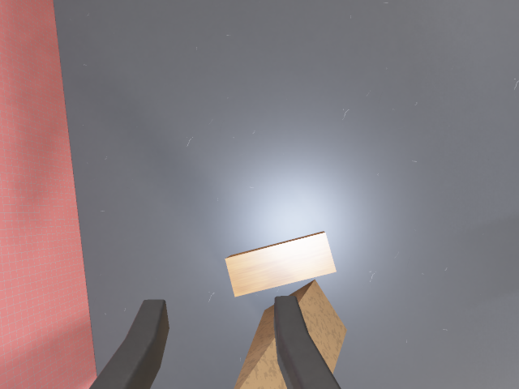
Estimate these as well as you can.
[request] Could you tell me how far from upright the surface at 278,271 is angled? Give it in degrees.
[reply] 90
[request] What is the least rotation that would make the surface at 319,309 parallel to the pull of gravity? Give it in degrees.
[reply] 18
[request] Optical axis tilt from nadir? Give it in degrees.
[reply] 7
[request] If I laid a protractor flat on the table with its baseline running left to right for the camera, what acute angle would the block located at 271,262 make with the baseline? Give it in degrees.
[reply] 15
